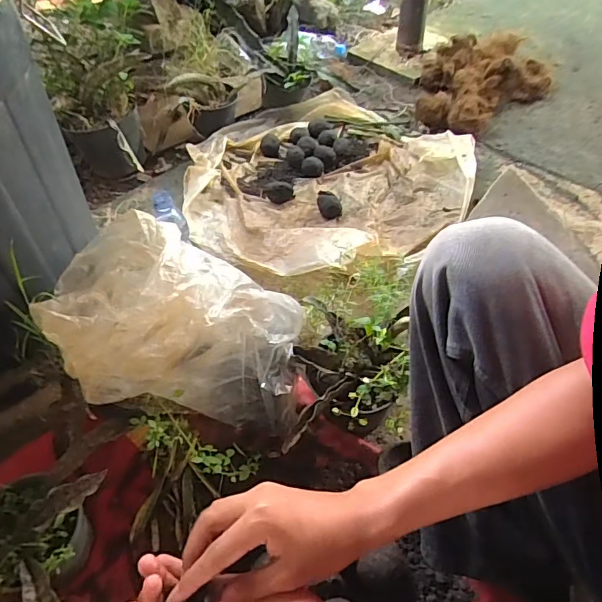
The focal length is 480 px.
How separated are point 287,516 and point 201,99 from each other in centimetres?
116.0

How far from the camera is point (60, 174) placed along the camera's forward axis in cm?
69.5

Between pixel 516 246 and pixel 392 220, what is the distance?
66.4 cm

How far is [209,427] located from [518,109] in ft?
3.936

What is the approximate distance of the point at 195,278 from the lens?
0.585m

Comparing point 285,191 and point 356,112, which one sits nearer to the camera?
point 285,191

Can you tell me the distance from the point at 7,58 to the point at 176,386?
44.0cm

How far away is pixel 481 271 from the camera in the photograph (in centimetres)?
41.3

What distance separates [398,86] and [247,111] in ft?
1.545

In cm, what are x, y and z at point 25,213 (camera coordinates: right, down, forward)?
(-36.3, -11.6, 63.1)

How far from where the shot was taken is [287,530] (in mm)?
329

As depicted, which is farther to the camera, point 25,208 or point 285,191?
point 285,191

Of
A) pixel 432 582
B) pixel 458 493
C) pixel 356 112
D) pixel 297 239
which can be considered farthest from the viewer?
pixel 356 112

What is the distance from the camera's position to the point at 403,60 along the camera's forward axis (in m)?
1.507

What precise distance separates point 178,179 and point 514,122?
90.9 cm

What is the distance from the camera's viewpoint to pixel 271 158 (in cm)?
124.3

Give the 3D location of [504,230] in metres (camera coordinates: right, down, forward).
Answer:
(0.181, -0.063, 0.426)

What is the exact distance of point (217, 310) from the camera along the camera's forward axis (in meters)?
0.590

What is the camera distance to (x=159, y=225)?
64.1 centimetres

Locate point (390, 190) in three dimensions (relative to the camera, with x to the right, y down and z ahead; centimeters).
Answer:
(21.4, -26.4, 114.6)

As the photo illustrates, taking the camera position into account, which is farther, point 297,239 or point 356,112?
point 356,112

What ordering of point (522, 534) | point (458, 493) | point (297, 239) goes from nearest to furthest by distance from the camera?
point (458, 493) < point (522, 534) < point (297, 239)

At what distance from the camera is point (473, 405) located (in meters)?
0.459
